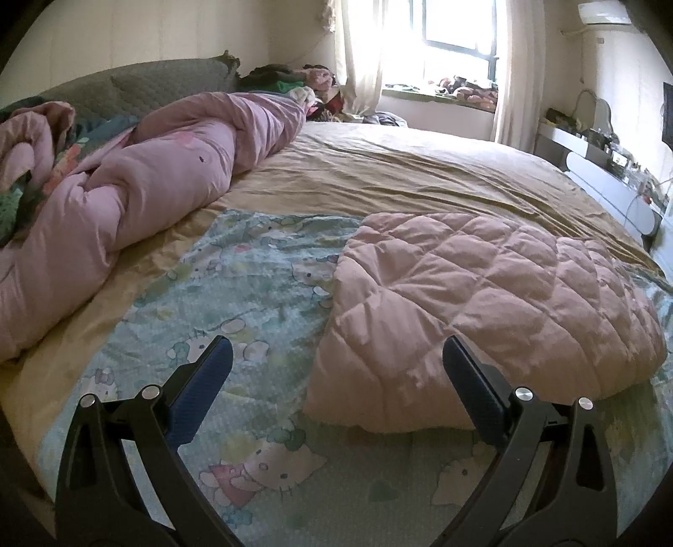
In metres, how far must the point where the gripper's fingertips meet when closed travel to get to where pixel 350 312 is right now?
0.08

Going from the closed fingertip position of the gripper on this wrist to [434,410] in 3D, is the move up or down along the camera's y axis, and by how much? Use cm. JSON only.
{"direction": "down", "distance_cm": 6.7}

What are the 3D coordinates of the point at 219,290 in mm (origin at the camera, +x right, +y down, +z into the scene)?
(-175, 33, 360)

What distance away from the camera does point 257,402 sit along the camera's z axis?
0.23m

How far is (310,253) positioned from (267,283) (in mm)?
95

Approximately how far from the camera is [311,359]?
276mm

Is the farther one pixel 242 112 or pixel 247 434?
pixel 242 112

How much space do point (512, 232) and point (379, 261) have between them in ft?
0.62

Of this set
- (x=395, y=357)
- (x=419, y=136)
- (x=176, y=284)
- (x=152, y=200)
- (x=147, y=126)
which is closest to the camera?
(x=395, y=357)

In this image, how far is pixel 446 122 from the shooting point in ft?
7.04

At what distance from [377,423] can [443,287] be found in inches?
5.26

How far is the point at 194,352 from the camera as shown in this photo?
0.28 meters

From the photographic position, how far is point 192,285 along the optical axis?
36.4 cm

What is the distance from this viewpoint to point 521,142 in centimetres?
191.0

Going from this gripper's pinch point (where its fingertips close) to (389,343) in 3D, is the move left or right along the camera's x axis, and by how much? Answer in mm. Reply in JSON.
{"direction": "right", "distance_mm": 40}

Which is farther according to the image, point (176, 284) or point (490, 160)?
point (490, 160)

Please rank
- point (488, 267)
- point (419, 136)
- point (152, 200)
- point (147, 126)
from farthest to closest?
1. point (419, 136)
2. point (147, 126)
3. point (152, 200)
4. point (488, 267)

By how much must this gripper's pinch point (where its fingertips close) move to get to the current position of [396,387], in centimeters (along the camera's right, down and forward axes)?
(4.3, 5.0, 3.7)

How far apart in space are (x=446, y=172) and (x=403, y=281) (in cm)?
63.7

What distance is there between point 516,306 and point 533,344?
0.04 m

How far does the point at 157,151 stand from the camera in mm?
404

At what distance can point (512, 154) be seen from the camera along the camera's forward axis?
105.7 cm

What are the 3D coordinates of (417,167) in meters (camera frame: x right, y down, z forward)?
(0.258, -0.320, 0.752)

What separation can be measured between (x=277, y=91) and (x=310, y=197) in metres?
1.29

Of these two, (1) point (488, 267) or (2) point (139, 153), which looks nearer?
(1) point (488, 267)

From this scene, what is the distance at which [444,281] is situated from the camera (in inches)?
9.03

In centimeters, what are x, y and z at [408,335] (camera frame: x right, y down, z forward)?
(5.6, 5.1, 19.1)
